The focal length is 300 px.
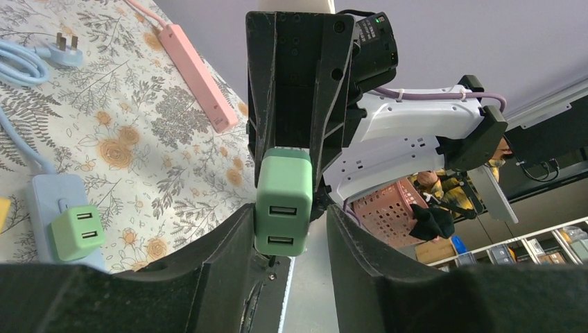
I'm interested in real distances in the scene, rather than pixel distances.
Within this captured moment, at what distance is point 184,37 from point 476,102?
529 mm

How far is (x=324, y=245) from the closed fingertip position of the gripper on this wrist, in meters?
0.619

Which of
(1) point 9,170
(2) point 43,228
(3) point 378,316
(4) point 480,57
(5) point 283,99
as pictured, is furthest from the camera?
(4) point 480,57

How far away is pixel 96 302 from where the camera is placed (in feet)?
0.116

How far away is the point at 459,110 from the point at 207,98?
0.443 m

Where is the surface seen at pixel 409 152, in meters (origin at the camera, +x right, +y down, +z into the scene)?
(0.184, -0.027, 0.480)

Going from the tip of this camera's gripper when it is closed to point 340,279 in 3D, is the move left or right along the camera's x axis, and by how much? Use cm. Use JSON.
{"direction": "right", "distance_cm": 1.7}

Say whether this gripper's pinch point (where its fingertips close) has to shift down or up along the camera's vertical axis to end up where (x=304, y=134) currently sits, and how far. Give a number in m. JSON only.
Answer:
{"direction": "up", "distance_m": 0.047}

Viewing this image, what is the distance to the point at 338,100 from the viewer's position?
0.749 feet

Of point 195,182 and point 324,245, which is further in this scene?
point 324,245

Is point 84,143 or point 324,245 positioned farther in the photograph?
point 324,245

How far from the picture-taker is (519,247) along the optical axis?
3.269m

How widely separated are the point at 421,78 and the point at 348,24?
60.3cm

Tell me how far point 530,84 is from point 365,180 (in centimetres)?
54.5

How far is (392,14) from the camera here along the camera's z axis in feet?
2.103

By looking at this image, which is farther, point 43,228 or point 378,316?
point 43,228

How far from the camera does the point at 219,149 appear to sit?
58.5cm

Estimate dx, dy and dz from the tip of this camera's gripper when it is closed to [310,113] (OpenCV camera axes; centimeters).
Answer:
(1.4, -6.4, 9.0)

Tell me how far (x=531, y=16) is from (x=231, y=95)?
2.205 feet

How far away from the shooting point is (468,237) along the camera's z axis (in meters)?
3.596

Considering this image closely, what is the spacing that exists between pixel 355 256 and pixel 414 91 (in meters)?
0.365

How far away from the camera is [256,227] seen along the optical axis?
14.1 centimetres

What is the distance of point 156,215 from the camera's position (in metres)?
0.410

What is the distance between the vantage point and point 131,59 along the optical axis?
0.507 meters

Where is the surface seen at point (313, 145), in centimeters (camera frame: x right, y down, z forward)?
(1.1, -1.5, 18.1)

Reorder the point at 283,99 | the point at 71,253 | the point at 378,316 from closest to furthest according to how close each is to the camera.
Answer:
the point at 378,316
the point at 283,99
the point at 71,253

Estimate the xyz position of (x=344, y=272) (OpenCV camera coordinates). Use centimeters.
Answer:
(1.5, 3.2, 9.4)
